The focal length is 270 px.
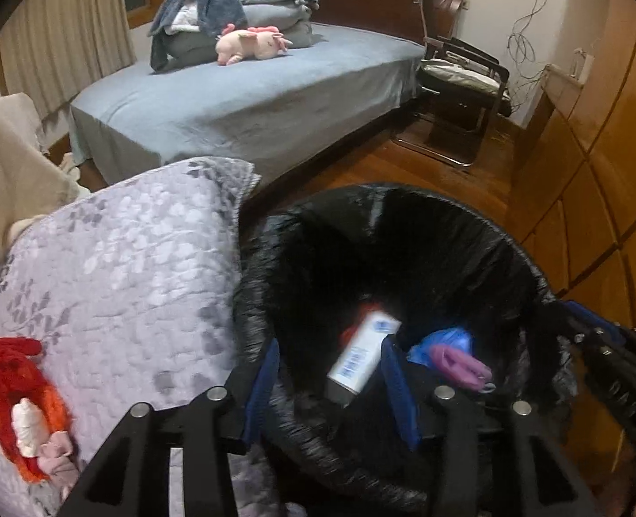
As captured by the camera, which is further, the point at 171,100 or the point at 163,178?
the point at 171,100

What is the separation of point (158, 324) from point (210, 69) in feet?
3.464

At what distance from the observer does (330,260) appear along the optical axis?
0.943ft

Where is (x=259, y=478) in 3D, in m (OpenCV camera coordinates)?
(-0.050, 0.174, 0.160)

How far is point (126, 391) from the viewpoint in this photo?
0.582ft

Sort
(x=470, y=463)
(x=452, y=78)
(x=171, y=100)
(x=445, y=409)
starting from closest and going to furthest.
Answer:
1. (x=470, y=463)
2. (x=445, y=409)
3. (x=171, y=100)
4. (x=452, y=78)

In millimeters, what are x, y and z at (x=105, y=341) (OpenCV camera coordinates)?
(-217, 80, 201)

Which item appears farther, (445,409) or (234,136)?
(234,136)

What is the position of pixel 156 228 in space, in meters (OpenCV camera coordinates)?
(-0.192, -0.038, 0.280)

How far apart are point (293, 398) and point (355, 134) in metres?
1.193

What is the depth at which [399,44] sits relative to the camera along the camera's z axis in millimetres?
1274

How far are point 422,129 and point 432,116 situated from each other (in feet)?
0.918

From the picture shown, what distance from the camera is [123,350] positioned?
0.654 ft

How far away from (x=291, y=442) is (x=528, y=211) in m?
1.041

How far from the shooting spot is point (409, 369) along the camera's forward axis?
0.087 metres

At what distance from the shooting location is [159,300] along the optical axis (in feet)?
0.751

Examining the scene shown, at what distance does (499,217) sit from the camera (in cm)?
103.7

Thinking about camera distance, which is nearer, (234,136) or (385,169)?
(234,136)

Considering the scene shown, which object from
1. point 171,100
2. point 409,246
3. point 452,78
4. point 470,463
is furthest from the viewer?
point 452,78

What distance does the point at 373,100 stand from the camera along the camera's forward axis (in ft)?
3.546

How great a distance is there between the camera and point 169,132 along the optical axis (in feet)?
1.684

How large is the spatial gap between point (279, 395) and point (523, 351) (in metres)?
0.283

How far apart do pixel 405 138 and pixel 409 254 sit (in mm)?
1282
